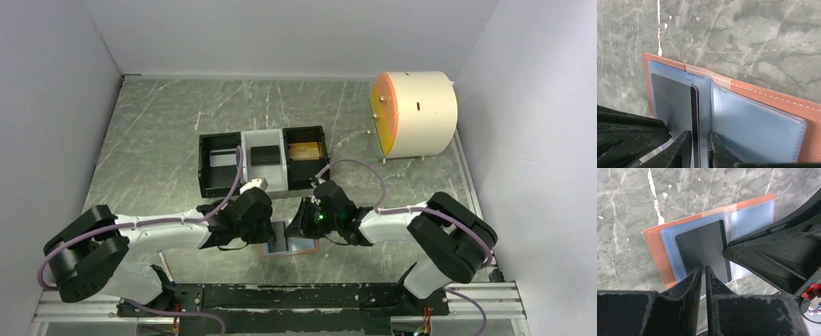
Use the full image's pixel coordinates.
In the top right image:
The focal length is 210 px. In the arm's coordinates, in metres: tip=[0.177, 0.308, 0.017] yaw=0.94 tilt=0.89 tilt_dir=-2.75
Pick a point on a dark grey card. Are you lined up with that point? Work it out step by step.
Dark grey card: at (670, 101)
Going straight down, the gripper lands at: (703, 133)
Gap right in the picture ≈ -0.036 m
Gap up in the picture ≈ 0.015 m
Picture right, in the arm's axes = (cos(yaw), sin(yaw)) = (cos(0.94), sin(0.94)) = (0.590, 0.808)
Picture up, in the arm's axes = (-sin(yaw), cos(yaw)) = (-0.808, 0.590)
Move = gap right × picture right + gap up × picture up = -0.036 × (0.590, 0.808) + 0.015 × (-0.808, 0.590) = (-0.033, -0.020) m
Goal = tip + move = (0.177, 0.308) + (-0.033, -0.020) = (0.144, 0.288) m
Length of the move = √((-0.033)² + (-0.020)²) = 0.039 m
Lined up (within 0.02 m)? 0.039 ≥ 0.02, so no
